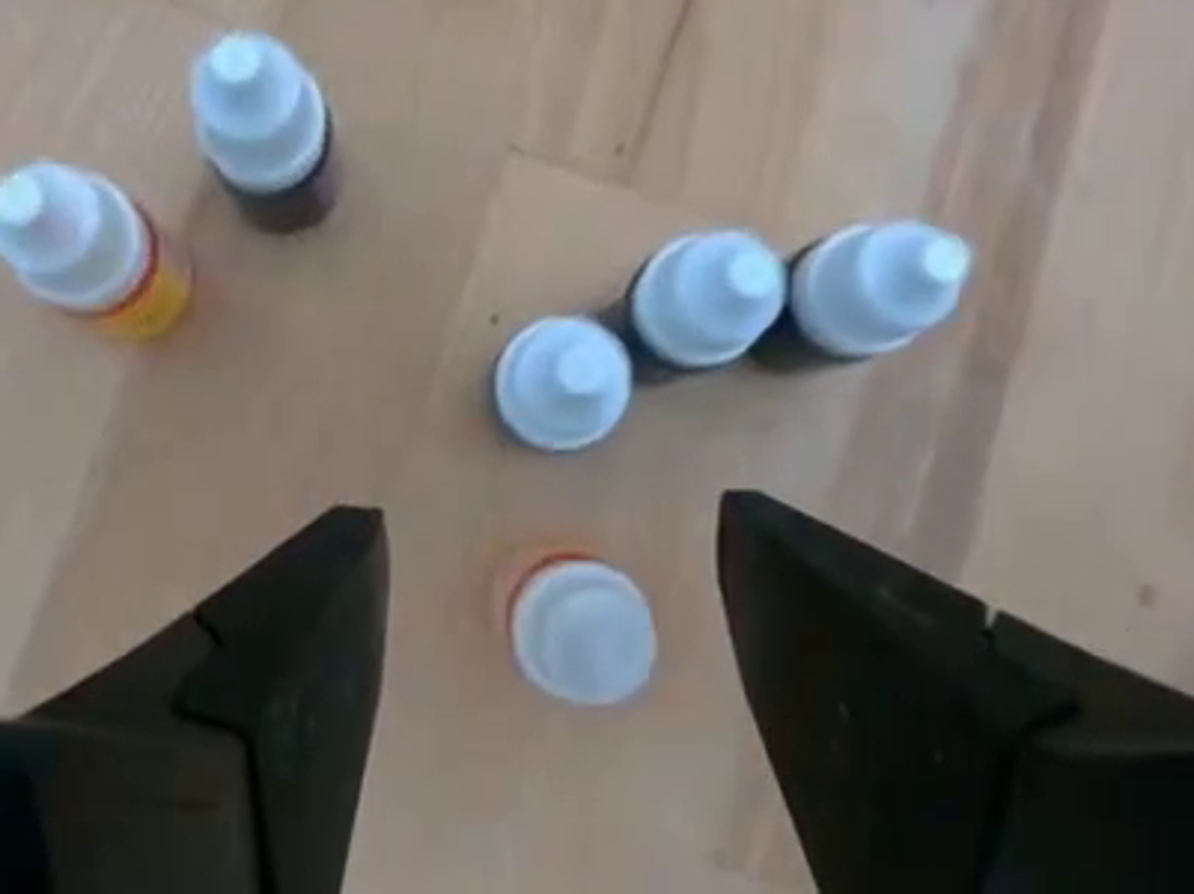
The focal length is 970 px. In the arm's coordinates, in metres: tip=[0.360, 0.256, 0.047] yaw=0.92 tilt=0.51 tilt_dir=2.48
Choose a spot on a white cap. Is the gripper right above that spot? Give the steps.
White cap: pixel (561, 382)
Going straight down, the gripper lands at: (527, 521)
Error right in the image ≈ 0.001 m
Error up in the image ≈ 0.017 m
Image right, in the arm's axes = (cos(yaw), sin(yaw)) = (cos(0.92), sin(0.92)) = (0.606, 0.796)
Image up, in the arm's axes = (-sin(yaw), cos(yaw)) = (-0.796, 0.606)
Move = error right × image right + error up × image up = 0.001 × (0.606, 0.796) + 0.017 × (-0.796, 0.606) = (-0.013, 0.011) m
New position = tip + move = (0.360, 0.256) + (-0.013, 0.011) = (0.347, 0.267) m
Length of the move = √((-0.013)² + 0.011²) = 0.017 m
Lined up (within 0.02 m)? 0.017 < 0.02, so yes
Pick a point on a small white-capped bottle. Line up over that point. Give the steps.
Small white-capped bottle: pixel (96, 263)
Going straight down, the gripper lands at: (527, 521)
Error right in the image ≈ -0.057 m
Error up in the image ≈ 0.033 m
Image right, in the arm's axes = (cos(yaw), sin(yaw)) = (cos(0.92), sin(0.92)) = (0.606, 0.796)
Image up, in the arm's axes = (-sin(yaw), cos(yaw)) = (-0.796, 0.606)
Move = error right × image right + error up × image up = -0.057 × (0.606, 0.796) + 0.033 × (-0.796, 0.606) = (-0.061, -0.025) m
New position = tip + move = (0.360, 0.256) + (-0.061, -0.025) = (0.299, 0.231) m
Length of the move = √((-0.061)² + (-0.025)²) = 0.066 m
Lined up before the move (within 0.02 m)? 0.066 ≥ 0.02, so no
